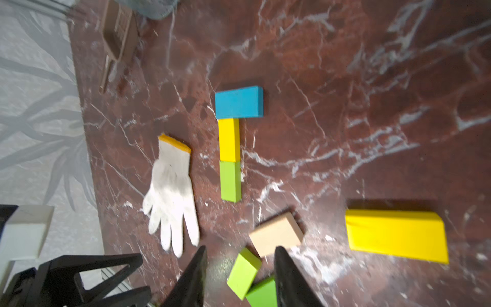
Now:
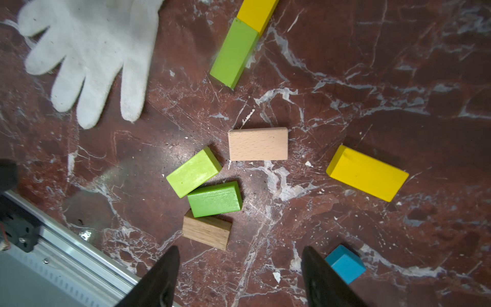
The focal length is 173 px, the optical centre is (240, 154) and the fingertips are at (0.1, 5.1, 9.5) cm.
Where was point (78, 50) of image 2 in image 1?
[164, 212]
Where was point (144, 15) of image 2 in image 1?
[183, 181]
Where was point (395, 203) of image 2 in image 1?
[475, 257]
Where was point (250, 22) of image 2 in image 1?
[228, 159]
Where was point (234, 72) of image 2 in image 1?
[233, 191]
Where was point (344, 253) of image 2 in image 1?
out of view
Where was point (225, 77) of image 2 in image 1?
[230, 197]
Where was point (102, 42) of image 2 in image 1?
[172, 203]
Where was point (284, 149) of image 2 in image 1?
[297, 232]
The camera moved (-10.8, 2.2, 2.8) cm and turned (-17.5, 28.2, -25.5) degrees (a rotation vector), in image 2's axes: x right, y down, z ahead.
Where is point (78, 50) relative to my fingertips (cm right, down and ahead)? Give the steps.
Match in image 1: (164, 212)
Lens distortion: small
With the camera's turn undone = (164, 212) rotated by (17.5, -28.2, 25.5) degrees = (10, 92)
Shift in x = 10 - 78 = -68 px
Pixels from centre = 10 - 240 = -230 px
Depth = (focal length × move right - pixels from centre × move ahead) / shift = (173 × (-10.8) - (-230) × 2.8) / (-68) = (-1868.4 - (-644)) / (-68) = -1224.4 / (-68) = 18.0 cm
Right of the camera ≈ -16.9 cm
Down from the camera ≈ -10.1 cm
From the fingertips = (right, down, depth) - fingertips = (-16.9, -10.1, 18.0) - (0.1, 5.1, 9.5) = (-17.0, -15.2, 8.5) cm
Would closing now pinch that exact spot? no
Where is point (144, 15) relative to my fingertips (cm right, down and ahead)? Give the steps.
Match in image 1: (183, 181)
Lens distortion: small
With the camera's turn undone = (183, 181) rotated by (17.5, -28.2, 25.5) degrees = (62, 65)
Shift in x = 62 - 144 = -82 px
Pixels from centre = 62 - 240 = -178 px
Depth = (focal length × move right - pixels from centre × move ahead) / shift = (173 × (-10.8) - (-178) × 2.8) / (-82) = (-1868.4 - (-498.4)) / (-82) = -1370 / (-82) = 16.7 cm
Right of the camera ≈ -9.2 cm
Down from the camera ≈ -12.5 cm
From the fingertips = (right, down, depth) - fingertips = (-9.2, -12.5, 16.7) - (0.1, 5.1, 9.5) = (-9.3, -17.6, 7.2) cm
Would closing now pinch that exact spot? no
